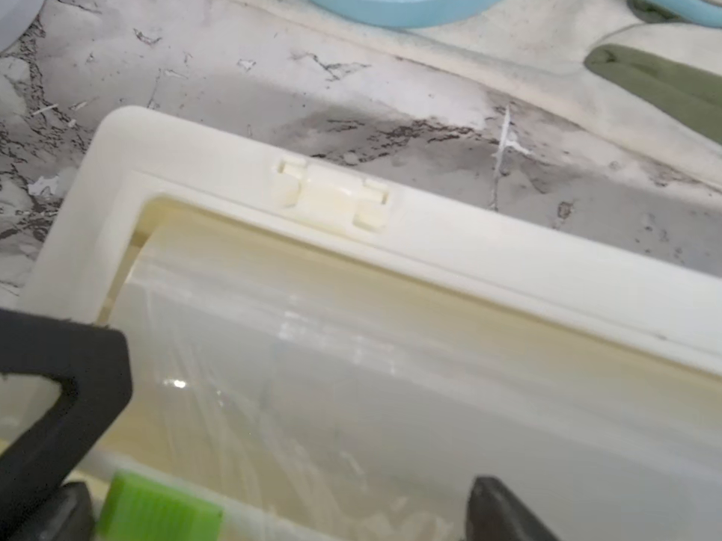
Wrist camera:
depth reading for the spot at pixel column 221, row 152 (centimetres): 11
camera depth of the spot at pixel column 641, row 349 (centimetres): 12
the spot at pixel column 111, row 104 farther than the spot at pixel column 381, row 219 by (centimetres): 8
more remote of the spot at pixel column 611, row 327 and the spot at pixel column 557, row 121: spot at pixel column 557, row 121
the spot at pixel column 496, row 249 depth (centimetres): 12
